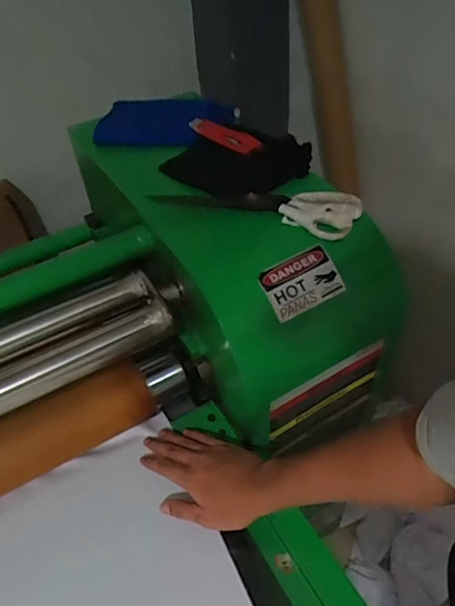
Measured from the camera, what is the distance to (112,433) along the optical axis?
2.280 ft

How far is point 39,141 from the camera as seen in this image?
4.737ft

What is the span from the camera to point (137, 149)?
81.3 cm

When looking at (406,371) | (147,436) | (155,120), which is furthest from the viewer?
(406,371)

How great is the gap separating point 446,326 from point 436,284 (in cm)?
14.5

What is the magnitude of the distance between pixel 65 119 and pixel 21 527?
3.623 ft

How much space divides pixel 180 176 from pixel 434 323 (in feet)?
3.119

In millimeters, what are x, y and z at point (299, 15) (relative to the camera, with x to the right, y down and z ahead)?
(229, -920, 1539)

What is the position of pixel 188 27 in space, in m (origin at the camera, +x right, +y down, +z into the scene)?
(-0.125, -0.892, 1.560)

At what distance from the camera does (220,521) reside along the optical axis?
1.894 ft

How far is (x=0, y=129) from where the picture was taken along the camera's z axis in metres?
1.427

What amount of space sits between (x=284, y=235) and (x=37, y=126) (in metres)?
1.048

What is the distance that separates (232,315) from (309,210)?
0.212 meters

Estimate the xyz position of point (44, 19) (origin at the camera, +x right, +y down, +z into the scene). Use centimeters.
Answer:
(-44.3, -68.7, 116.9)

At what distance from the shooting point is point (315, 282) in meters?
0.635

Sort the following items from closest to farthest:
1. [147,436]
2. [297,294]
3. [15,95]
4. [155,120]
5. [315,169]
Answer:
[297,294], [147,436], [155,120], [15,95], [315,169]

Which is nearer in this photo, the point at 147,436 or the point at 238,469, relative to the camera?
the point at 238,469

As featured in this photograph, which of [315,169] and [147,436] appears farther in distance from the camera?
[315,169]

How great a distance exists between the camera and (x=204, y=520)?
581 mm

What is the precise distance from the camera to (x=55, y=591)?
60.2 cm

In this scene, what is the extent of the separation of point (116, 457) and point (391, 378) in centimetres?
109.4

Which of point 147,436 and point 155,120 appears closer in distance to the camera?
point 147,436

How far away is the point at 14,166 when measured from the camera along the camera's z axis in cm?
151.6
